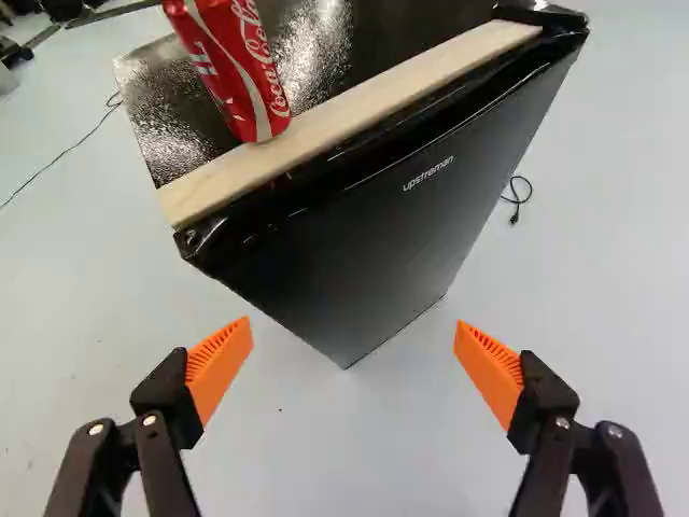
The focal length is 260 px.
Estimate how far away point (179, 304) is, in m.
1.049
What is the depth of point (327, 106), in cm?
24.7
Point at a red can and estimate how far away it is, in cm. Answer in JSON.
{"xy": [223, 37], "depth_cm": 16.2}
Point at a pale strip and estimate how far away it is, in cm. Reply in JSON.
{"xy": [242, 169], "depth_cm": 21.9}
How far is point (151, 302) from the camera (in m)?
1.069
